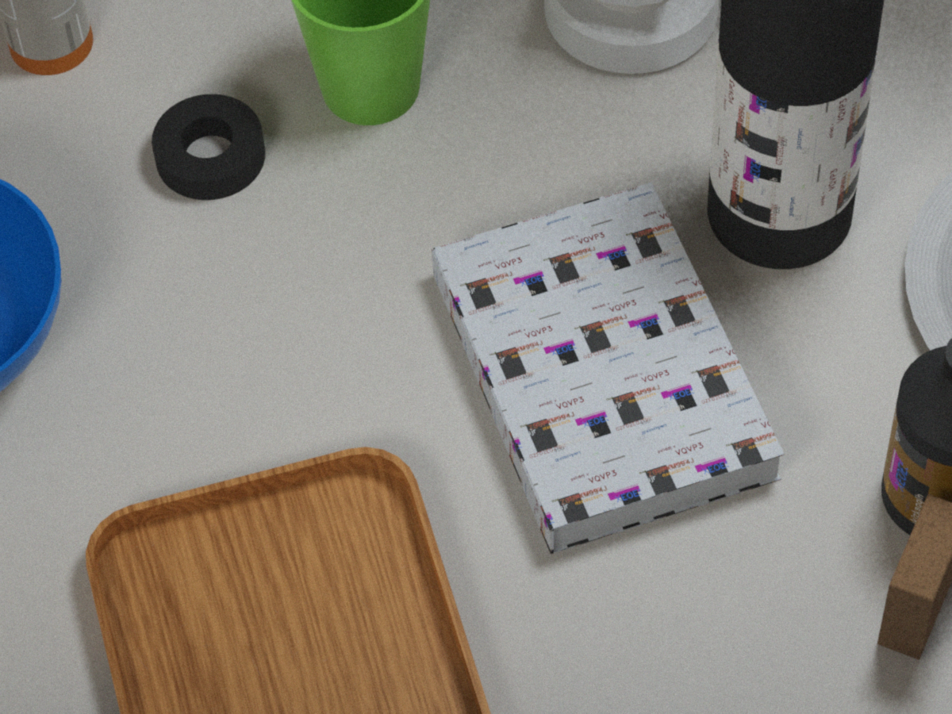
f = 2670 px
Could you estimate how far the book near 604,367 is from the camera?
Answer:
1.52 m.
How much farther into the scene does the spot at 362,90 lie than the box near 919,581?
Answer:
0.23 m.
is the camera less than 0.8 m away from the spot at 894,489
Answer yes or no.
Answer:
No.
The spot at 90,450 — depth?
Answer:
1.54 m.
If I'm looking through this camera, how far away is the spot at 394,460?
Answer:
1.51 m.
